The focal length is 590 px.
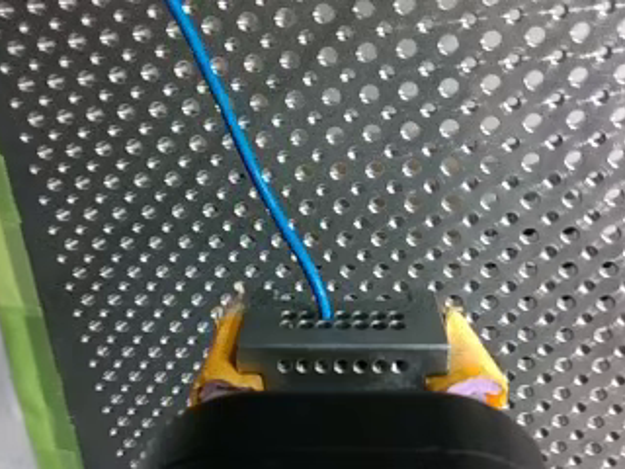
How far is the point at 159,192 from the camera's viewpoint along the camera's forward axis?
1.171 feet

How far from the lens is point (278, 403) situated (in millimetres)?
82

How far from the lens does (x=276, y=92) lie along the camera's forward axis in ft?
1.034

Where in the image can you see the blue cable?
[249, 155]

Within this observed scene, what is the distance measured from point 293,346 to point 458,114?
0.216 meters

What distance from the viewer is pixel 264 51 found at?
0.309 m

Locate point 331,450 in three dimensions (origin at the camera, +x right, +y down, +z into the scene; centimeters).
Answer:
(0.2, 2.7, 7.4)

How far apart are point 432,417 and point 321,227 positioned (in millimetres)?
261

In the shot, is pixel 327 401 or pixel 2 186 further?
pixel 2 186

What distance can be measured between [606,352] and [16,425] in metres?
0.430

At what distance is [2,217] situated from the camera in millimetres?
391

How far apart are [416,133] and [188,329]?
0.196 meters

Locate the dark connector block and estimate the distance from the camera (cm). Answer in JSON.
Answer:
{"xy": [342, 333], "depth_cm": 11.4}

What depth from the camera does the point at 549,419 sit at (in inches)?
13.77

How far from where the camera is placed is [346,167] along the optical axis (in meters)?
0.321

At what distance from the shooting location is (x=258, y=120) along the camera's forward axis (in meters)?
0.323

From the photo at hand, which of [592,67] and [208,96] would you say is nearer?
[592,67]

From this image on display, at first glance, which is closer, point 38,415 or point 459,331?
point 459,331

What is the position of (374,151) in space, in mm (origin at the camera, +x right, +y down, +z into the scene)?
(33, -44, 314)
